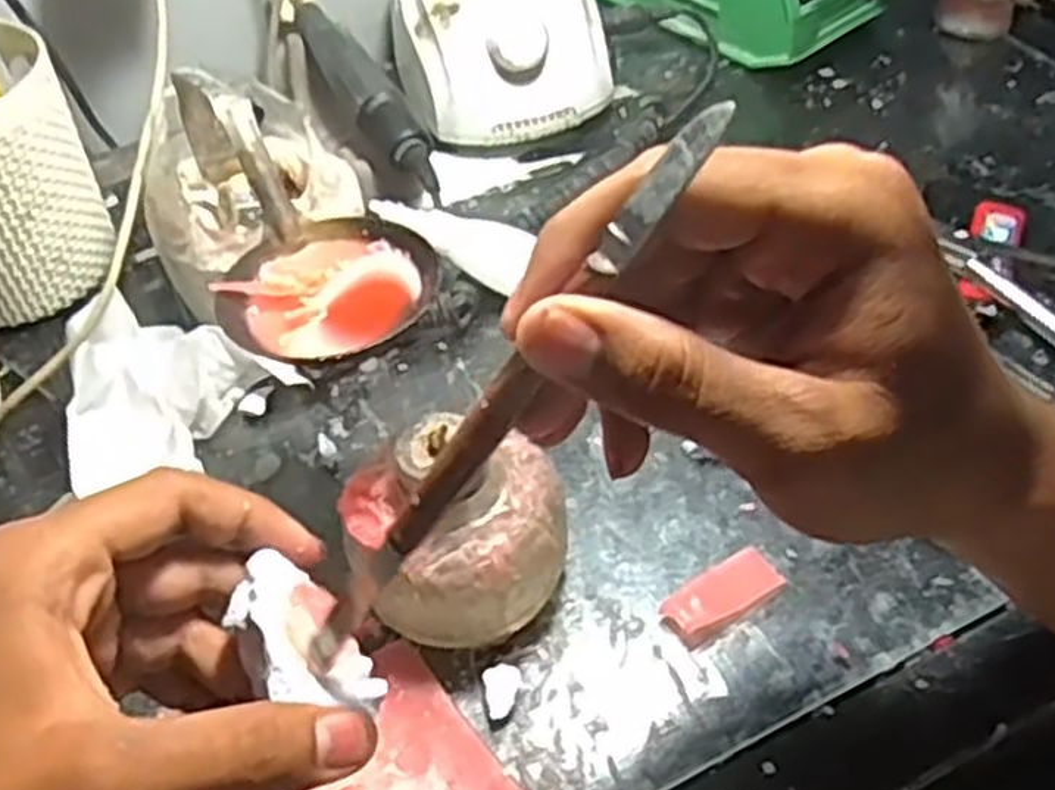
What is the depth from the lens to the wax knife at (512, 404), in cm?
25.0
